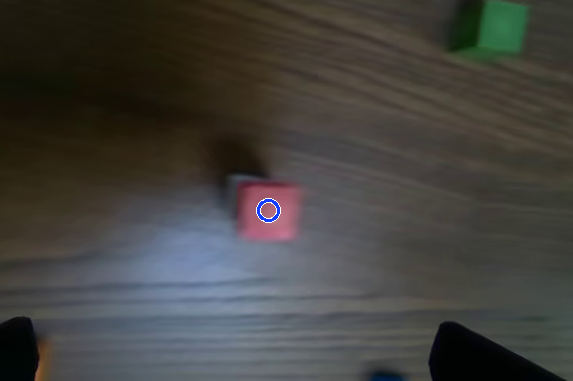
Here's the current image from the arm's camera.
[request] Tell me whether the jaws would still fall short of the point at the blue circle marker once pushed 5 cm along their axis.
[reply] yep
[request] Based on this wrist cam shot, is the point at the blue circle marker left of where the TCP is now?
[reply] nope
